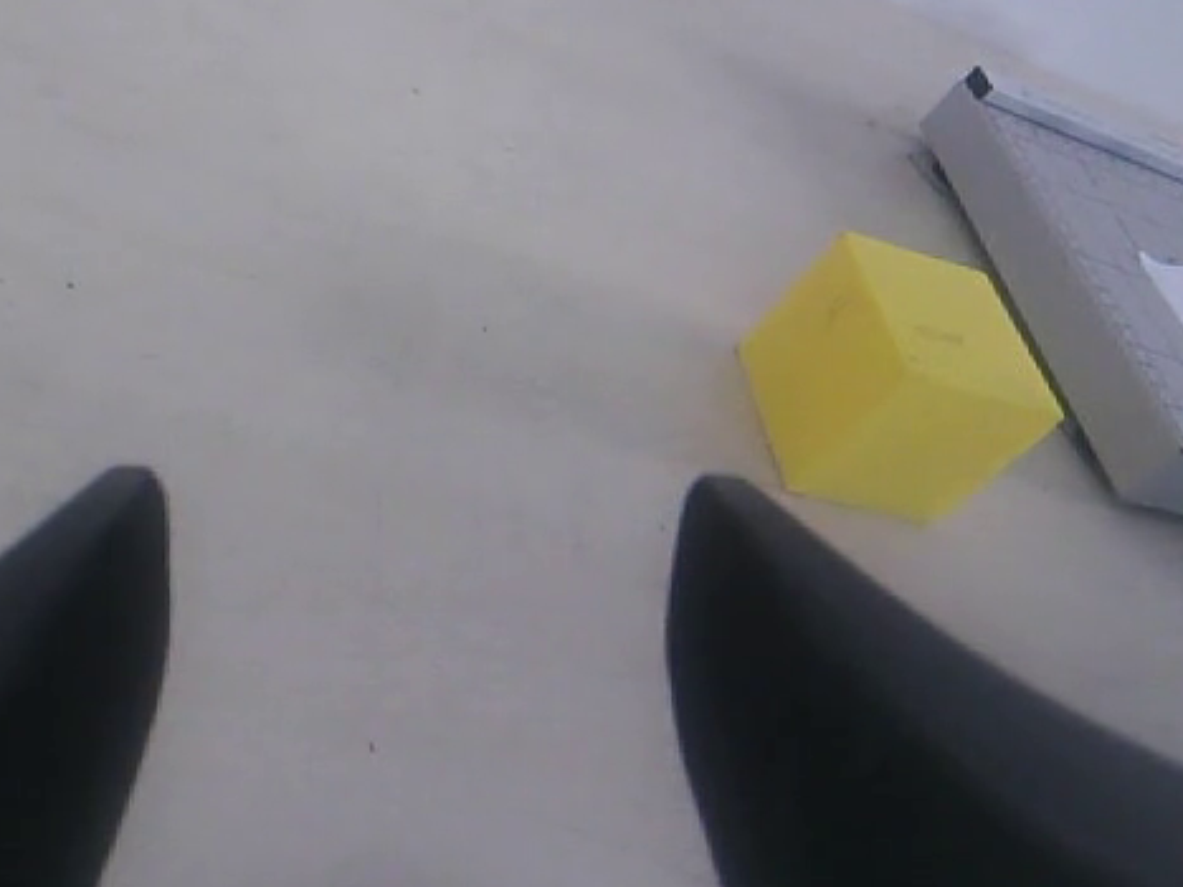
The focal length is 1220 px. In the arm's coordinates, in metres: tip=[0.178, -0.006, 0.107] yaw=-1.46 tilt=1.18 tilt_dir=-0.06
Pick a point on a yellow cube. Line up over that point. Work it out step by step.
Yellow cube: pixel (892, 378)
Where the gripper would land: below the image
Offset right in the image ≈ 0.190 m
Offset up in the image ≈ 0.165 m
Image right, in the arm's axes = (cos(yaw), sin(yaw)) = (cos(-1.46), sin(-1.46)) = (0.111, -0.994)
Image up, in the arm's axes = (-sin(yaw), cos(yaw)) = (0.994, 0.111)
Move = offset right × image right + offset up × image up = 0.190 × (0.111, -0.994) + 0.165 × (0.994, 0.111) = (0.185, -0.171) m
New position = tip + move = (0.178, -0.006) + (0.185, -0.171) = (0.363, -0.177) m
Length of the move = √(0.185² + (-0.171)²) = 0.252 m
Already lined up (within 0.02 m)? 0.252 ≥ 0.02, so no
